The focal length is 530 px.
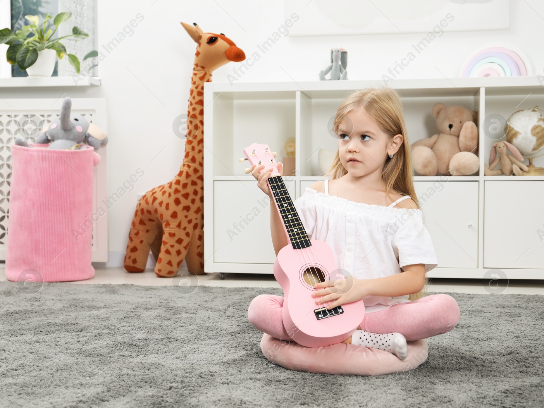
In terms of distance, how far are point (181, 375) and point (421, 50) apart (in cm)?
173

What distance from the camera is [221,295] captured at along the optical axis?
1.66 meters

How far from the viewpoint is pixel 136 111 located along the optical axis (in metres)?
2.32

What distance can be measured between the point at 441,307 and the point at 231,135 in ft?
4.80

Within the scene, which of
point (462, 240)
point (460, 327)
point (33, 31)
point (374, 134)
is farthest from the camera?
point (33, 31)

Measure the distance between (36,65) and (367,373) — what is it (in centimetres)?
200

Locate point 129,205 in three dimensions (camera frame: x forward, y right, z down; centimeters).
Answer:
(234, -63, 1)

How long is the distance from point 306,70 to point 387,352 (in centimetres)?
153

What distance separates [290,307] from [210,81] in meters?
1.42

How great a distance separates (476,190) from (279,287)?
78 cm

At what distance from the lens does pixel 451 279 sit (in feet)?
6.79

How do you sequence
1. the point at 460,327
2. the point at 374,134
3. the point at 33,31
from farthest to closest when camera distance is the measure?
1. the point at 33,31
2. the point at 460,327
3. the point at 374,134

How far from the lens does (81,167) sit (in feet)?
6.59

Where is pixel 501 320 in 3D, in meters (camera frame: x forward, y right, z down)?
(1.36, 0.59, 0.30)

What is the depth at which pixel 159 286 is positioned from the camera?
183 centimetres

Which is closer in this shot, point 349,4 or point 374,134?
point 374,134

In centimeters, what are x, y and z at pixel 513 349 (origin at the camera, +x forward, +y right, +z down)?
(110, 50, 30)

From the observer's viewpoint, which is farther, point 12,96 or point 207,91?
point 12,96

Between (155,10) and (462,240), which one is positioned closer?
(462,240)

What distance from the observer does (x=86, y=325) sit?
4.18 ft

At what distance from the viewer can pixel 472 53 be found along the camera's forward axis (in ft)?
6.94

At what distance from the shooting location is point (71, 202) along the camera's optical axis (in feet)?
6.45

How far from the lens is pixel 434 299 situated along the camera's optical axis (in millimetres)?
970
